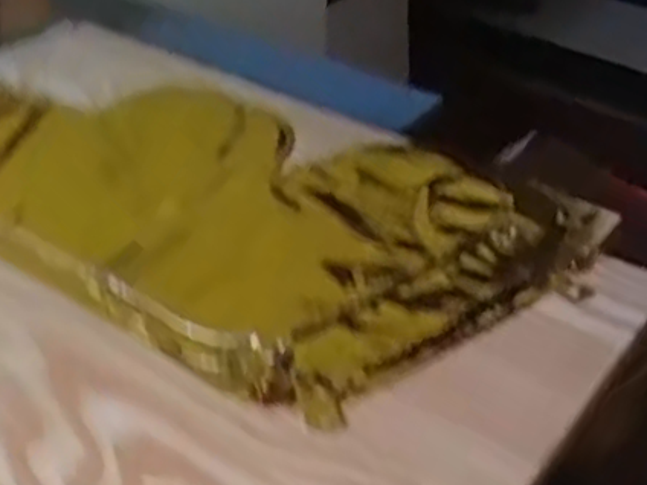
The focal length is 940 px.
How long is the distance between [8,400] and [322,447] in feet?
0.46

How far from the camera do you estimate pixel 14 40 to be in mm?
701

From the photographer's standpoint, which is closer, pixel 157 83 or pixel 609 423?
pixel 157 83

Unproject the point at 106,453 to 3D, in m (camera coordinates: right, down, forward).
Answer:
(-0.090, 0.087, 0.387)

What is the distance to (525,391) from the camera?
43.5cm

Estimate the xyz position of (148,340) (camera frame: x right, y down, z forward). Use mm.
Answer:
(-82, 46, 442)

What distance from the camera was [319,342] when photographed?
455mm

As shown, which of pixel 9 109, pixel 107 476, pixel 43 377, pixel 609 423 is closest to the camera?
pixel 107 476

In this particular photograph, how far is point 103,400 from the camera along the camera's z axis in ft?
1.36

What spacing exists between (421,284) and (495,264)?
47 millimetres

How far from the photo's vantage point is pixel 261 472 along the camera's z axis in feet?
1.26

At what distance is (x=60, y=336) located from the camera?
17.49 inches

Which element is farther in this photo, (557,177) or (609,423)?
(557,177)

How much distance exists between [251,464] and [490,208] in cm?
23.6

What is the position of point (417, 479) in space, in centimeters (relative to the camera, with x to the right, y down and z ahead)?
(3.7, 9.4, 38.2)

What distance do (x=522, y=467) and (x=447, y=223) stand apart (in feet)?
0.60

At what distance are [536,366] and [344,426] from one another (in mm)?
100

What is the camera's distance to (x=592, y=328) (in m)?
0.47

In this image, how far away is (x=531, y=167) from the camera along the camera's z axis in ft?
3.78

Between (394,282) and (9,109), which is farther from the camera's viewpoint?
(9,109)

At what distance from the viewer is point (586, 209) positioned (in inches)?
21.30

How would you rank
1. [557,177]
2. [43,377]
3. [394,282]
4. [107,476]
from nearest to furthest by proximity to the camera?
[107,476] → [43,377] → [394,282] → [557,177]

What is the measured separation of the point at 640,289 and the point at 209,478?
0.798 ft
